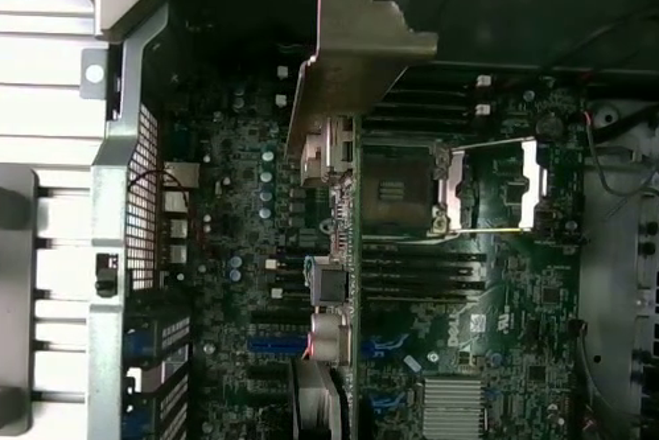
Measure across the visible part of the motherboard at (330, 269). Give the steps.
True size ≈ 29.9 cm
Endpoints: (169, 262), (578, 282)
Apparent size = sqrt((578 - 169)^2 + (282 - 262)^2) = 409 px
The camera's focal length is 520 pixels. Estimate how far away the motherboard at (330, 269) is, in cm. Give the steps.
Distance = focal length * true size / apparent size = 520 * 29.9 / 409 = 38.0 cm
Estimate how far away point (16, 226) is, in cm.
39.0
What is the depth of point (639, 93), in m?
0.390
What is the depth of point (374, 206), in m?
0.378
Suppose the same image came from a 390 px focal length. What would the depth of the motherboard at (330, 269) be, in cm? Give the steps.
Distance = focal length * true size / apparent size = 390 * 29.9 / 409 = 28.5 cm
